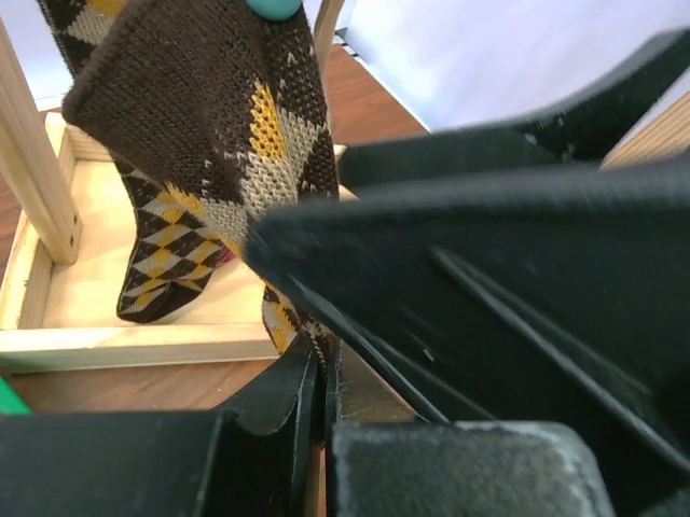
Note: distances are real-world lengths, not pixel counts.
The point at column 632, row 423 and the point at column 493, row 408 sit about 23 mm from each other.
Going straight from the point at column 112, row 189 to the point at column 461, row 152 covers 398 mm.
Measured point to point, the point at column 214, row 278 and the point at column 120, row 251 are 90 mm apart.
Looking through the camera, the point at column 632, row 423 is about 70 mm away.
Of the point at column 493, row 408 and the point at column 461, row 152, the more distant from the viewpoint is the point at column 461, row 152.
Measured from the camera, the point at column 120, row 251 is 397 mm away.
